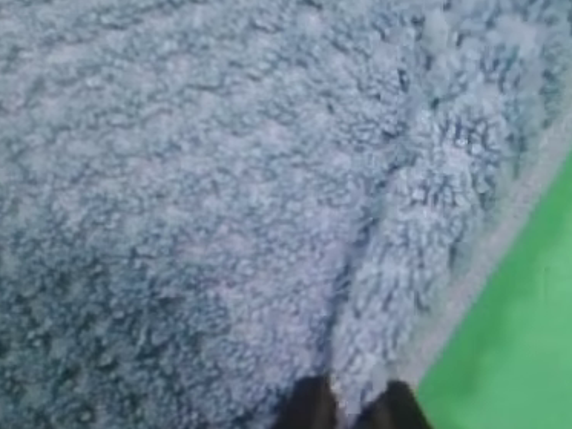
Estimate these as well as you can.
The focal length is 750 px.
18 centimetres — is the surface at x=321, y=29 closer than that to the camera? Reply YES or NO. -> YES
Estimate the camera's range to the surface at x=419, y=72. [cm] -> approx. 11.9 centimetres
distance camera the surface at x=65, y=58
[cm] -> approx. 13.3 centimetres
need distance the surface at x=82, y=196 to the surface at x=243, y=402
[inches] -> approx. 1.7 inches
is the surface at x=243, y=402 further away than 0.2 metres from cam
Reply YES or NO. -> NO
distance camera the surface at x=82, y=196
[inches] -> approx. 5.1 inches
